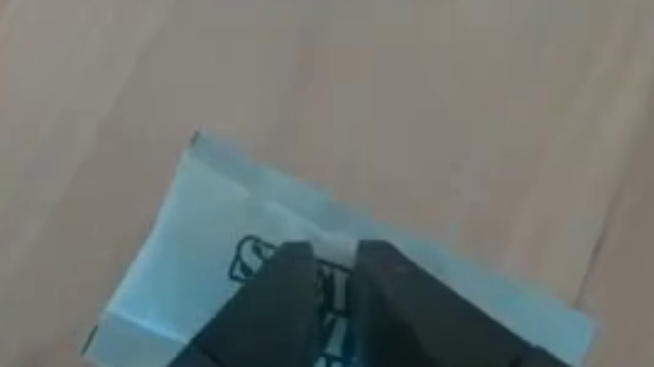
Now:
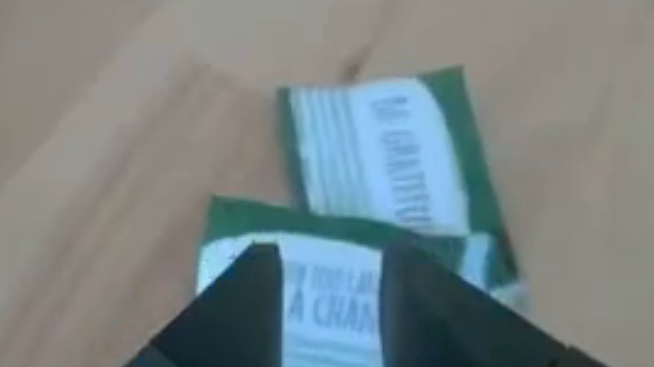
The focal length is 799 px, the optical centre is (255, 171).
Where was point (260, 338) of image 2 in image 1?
on the gripper
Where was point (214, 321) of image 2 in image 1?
on the gripper
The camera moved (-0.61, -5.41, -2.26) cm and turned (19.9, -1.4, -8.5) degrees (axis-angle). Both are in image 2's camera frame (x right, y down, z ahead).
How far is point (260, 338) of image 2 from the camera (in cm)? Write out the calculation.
Same point in image 1: it moves with the camera, so can't triangulate
Estimated depth ≈ 8.2 cm
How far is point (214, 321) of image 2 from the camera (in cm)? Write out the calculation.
Same point in image 1: it moves with the camera, so can't triangulate
Estimated depth ≈ 8.2 cm
